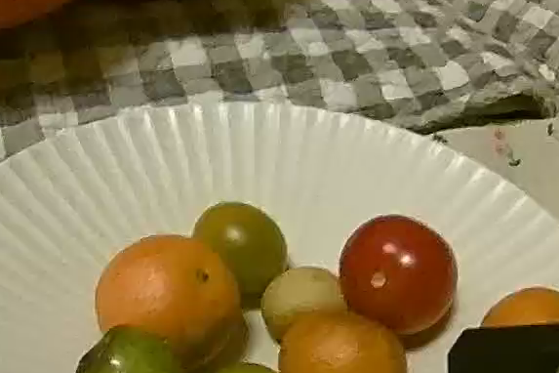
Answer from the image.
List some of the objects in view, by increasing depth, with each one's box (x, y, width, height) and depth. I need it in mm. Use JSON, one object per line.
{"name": "small orange fruit", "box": [95, 234, 148, 135], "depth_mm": 201}
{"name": "red cherry tomato", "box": [339, 215, 118, 121], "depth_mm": 204}
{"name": "green cherry tomato", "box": [193, 202, 94, 100], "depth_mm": 228}

